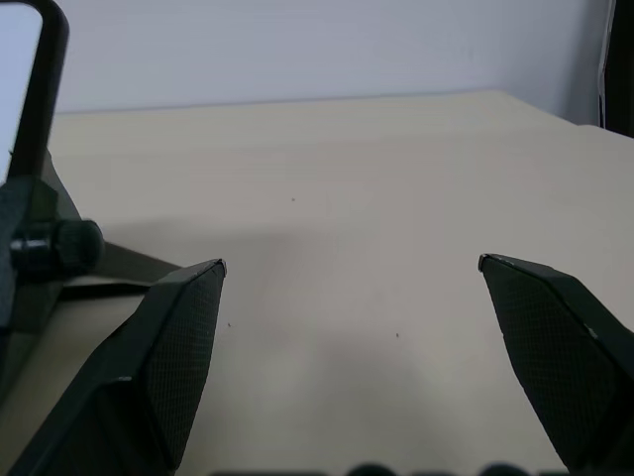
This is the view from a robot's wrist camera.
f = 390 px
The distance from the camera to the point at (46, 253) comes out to 0.083 metres.
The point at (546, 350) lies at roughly 0.076 metres from the camera.
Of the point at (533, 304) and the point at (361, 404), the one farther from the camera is the point at (361, 404).
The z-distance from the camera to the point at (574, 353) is 0.068 metres.
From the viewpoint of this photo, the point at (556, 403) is 0.073 metres away.
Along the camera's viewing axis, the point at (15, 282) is 0.081 metres out.
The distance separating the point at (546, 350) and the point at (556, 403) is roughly 0.010 metres.
